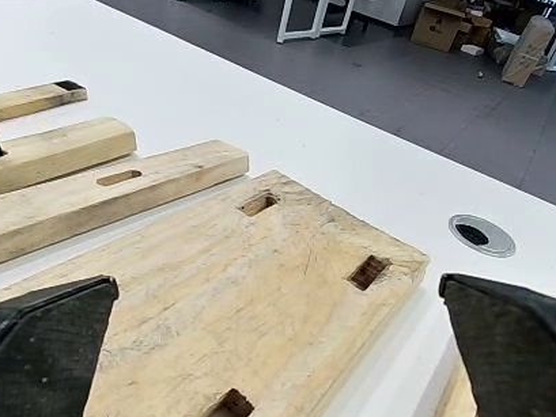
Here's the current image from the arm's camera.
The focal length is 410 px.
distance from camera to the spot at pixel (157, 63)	21.3 inches
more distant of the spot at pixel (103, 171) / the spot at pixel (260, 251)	The spot at pixel (103, 171)
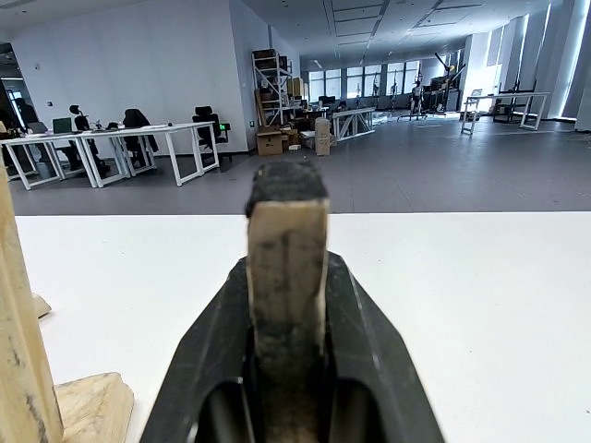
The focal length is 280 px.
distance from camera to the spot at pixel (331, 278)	2.8 inches
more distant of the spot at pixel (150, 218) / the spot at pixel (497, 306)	The spot at pixel (150, 218)
